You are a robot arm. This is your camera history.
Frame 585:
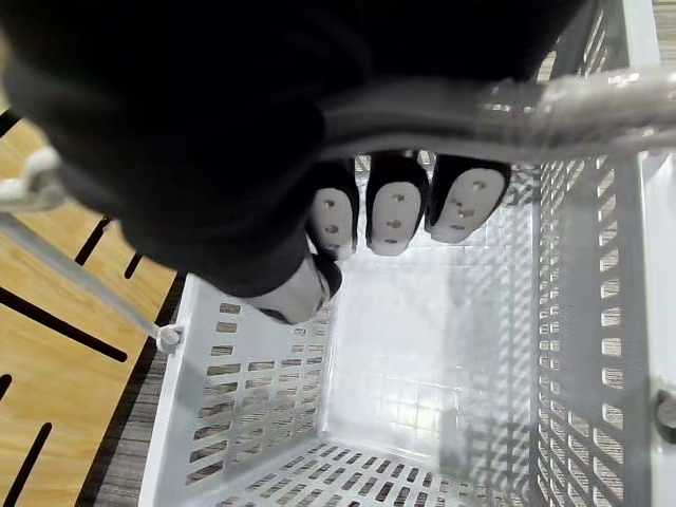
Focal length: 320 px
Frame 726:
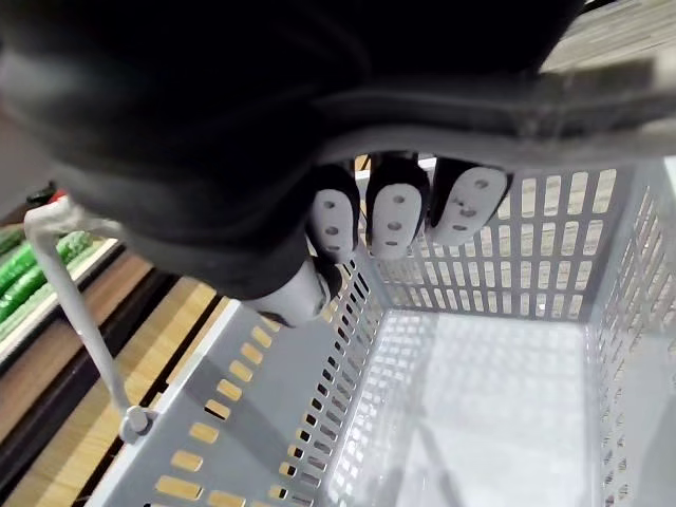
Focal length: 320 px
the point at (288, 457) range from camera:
25 cm
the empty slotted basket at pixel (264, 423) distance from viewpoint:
23 cm
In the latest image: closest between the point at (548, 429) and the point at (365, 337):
the point at (548, 429)
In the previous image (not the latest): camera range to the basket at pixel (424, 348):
33 cm
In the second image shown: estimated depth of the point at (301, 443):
27 cm
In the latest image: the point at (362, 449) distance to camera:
30 cm
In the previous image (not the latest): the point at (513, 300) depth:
31 cm
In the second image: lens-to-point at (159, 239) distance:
6 cm
